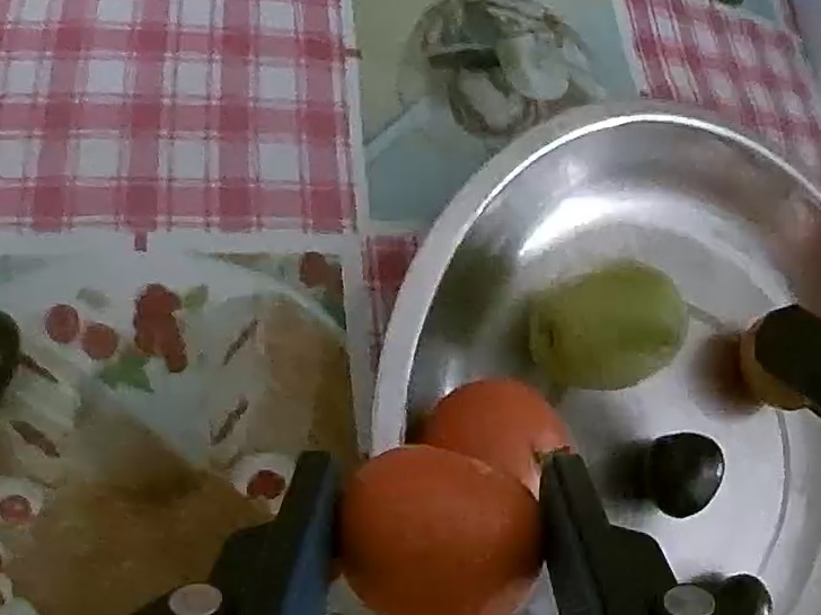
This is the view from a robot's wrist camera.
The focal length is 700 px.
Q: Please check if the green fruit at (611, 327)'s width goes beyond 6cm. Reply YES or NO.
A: NO
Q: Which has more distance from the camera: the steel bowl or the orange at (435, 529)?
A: The steel bowl is more distant.
